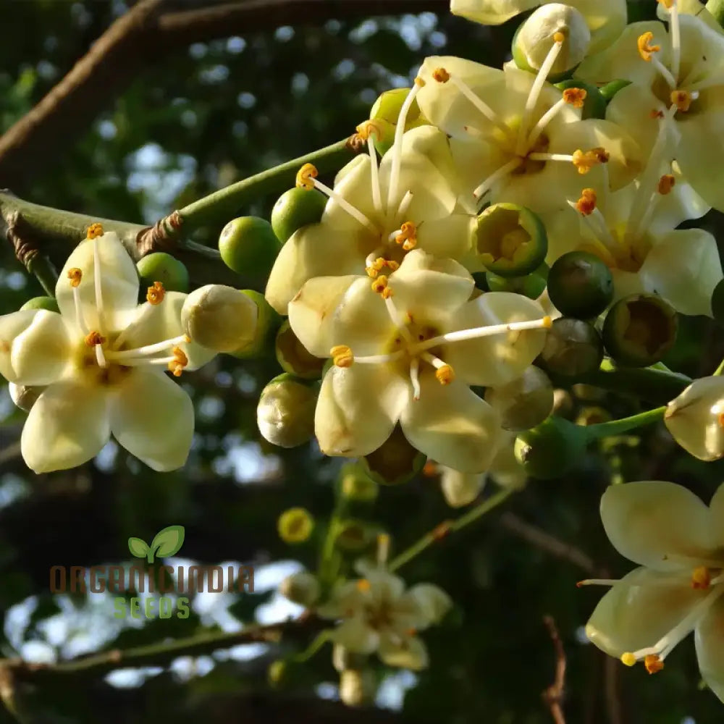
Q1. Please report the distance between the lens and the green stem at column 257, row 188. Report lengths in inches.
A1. I'd say 4.5 in.

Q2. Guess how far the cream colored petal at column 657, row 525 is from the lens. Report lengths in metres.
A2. It's 0.114 m away.

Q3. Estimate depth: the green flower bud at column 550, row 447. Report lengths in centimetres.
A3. The green flower bud at column 550, row 447 sits about 11.6 cm away.

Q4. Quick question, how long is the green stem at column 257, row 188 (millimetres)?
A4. About 16 mm, I think.

